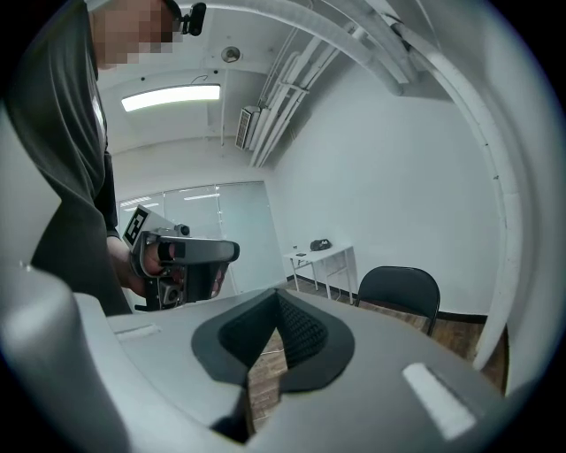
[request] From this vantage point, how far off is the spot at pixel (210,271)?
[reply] 7.0 inches or so.
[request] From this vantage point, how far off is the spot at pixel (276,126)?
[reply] 76.5 inches or so.
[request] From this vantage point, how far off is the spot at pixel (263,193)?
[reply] 118.6 inches or so.
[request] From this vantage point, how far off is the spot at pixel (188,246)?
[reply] 5.8 inches or so.
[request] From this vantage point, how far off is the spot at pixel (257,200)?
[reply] 115.8 inches or so.
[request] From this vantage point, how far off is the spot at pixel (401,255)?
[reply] 40.0 inches or so.
